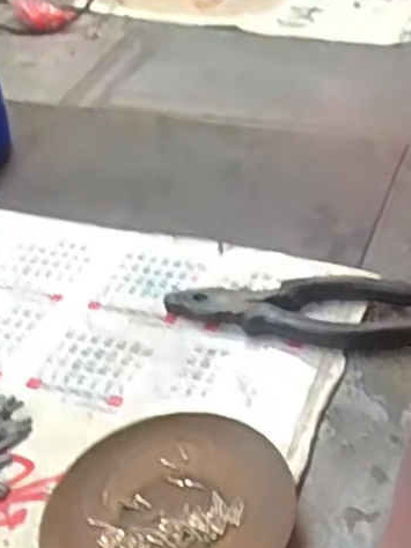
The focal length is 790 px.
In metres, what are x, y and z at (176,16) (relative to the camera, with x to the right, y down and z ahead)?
(-0.029, -0.272, 0.871)

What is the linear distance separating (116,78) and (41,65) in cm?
9.0

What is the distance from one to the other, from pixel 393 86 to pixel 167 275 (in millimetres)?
293

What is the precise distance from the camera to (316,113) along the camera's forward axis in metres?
0.67

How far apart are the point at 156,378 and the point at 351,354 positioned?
0.11m

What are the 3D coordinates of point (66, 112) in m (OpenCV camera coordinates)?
(-0.122, -0.142, 0.730)

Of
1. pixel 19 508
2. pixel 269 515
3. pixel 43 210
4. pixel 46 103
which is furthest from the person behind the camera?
pixel 46 103

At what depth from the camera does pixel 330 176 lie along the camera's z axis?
587 millimetres

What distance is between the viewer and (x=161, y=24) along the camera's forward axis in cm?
84.4

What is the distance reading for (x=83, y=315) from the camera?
505 millimetres

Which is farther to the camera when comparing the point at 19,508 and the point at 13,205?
the point at 13,205

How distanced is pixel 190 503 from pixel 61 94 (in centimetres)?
48.8

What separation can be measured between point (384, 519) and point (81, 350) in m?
0.21

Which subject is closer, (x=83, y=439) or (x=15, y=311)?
(x=83, y=439)

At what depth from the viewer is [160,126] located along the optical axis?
0.69 metres

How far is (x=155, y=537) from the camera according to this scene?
1.198ft

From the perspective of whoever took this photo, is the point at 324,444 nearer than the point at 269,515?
No

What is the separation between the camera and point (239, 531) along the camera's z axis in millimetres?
358

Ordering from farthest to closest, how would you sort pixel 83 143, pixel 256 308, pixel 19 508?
pixel 83 143 > pixel 256 308 > pixel 19 508

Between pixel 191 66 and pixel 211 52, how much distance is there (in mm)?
32

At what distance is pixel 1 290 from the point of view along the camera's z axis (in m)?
0.54

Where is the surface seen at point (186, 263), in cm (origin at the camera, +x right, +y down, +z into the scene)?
(-1.2, -0.7, 53.3)

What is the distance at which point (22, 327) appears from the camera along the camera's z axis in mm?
503
